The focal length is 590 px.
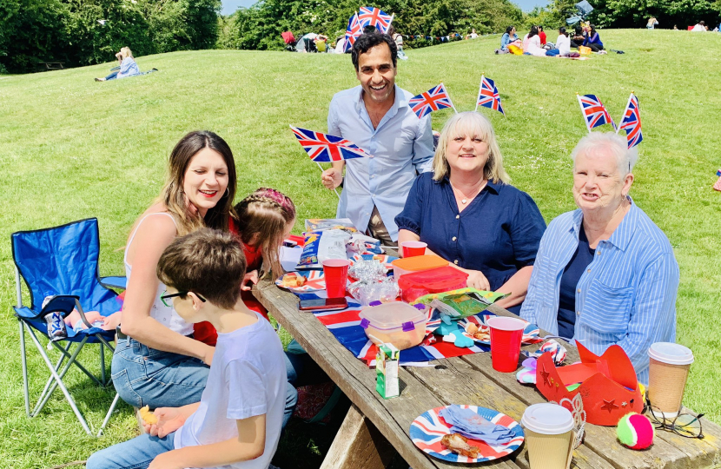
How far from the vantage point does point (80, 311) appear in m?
3.41

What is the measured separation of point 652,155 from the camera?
437 inches

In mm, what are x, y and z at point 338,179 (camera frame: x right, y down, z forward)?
(-164, -409, 4344)

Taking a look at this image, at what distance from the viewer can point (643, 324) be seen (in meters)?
2.45

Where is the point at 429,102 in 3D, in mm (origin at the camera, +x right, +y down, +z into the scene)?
(568, -1089, 4816)

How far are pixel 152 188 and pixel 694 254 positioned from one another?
7.65m

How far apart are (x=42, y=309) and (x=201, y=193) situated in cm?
131

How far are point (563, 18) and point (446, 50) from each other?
28.5 m

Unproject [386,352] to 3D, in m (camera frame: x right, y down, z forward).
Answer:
(0.09, 0.39, 1.96)

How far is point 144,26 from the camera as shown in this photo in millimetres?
42844

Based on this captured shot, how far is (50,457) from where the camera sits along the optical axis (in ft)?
10.7

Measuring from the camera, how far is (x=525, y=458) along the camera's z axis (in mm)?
1661

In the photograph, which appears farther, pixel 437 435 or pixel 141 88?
pixel 141 88

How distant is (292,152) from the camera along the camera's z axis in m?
10.4

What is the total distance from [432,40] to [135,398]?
132ft

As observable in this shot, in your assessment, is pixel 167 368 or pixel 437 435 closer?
pixel 437 435

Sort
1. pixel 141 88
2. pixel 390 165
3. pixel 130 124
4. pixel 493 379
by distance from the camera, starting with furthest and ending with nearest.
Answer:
1. pixel 141 88
2. pixel 130 124
3. pixel 390 165
4. pixel 493 379

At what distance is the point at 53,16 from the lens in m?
36.8

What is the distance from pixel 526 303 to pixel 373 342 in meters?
1.08

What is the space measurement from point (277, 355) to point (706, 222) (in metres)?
8.01

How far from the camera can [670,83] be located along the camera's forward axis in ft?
52.0

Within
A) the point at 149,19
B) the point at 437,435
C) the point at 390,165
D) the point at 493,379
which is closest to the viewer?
the point at 437,435
